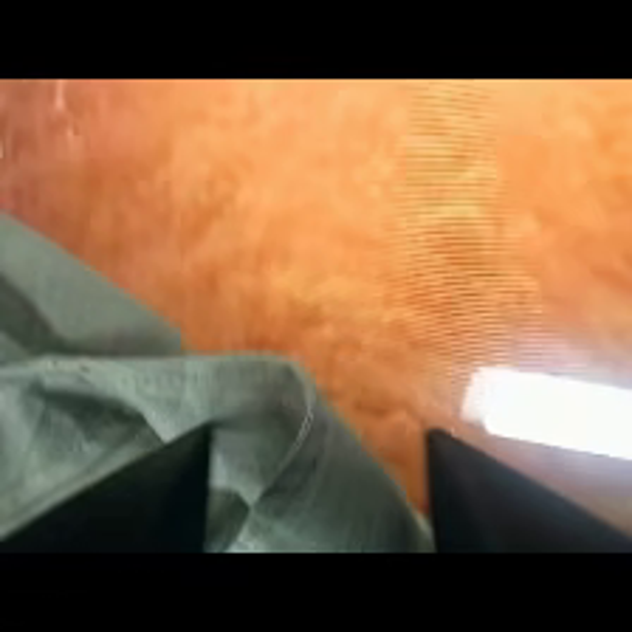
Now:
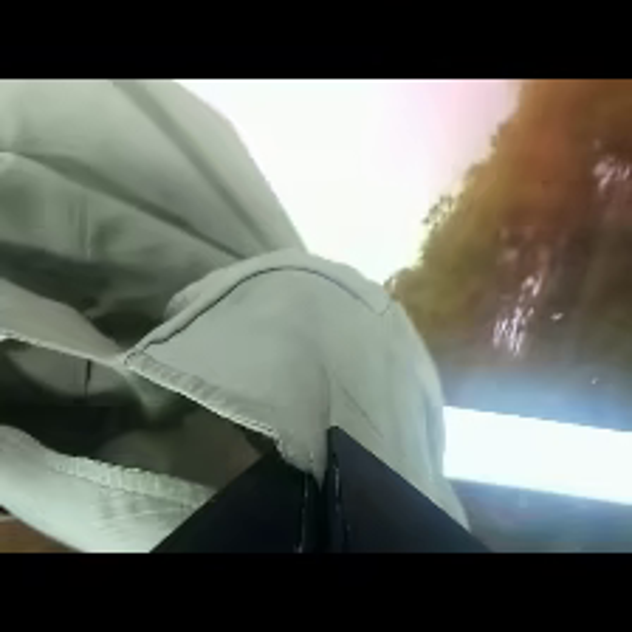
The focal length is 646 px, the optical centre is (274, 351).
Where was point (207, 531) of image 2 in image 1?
on the gripper
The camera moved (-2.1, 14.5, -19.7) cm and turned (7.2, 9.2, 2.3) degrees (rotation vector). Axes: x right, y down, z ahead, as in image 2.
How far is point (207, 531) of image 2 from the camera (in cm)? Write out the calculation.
Same point in image 1: it moves with the camera, so can't triangulate
Depth ≈ 10.5 cm
